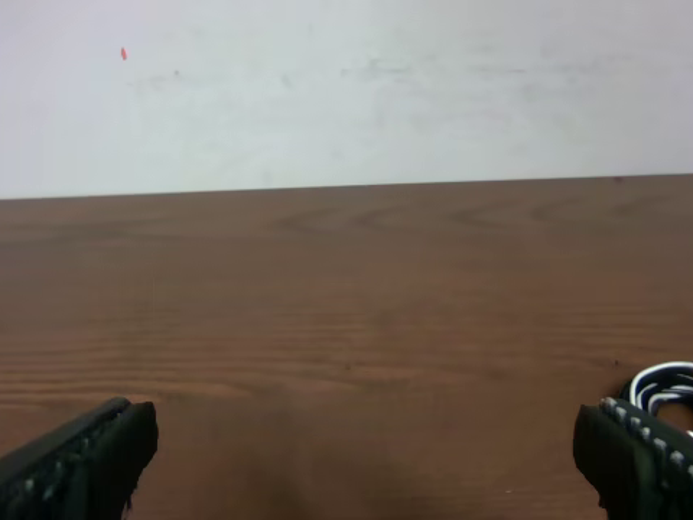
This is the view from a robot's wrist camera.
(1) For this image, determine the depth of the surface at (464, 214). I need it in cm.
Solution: 53.2 cm.
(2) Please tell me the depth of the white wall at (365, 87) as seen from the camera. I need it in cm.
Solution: 54.2 cm.
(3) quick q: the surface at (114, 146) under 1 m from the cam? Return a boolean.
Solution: True
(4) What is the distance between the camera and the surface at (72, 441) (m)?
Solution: 0.076 m.
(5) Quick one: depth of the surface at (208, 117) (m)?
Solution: 0.553 m.
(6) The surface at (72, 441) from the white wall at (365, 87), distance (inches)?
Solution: 20.6 in.
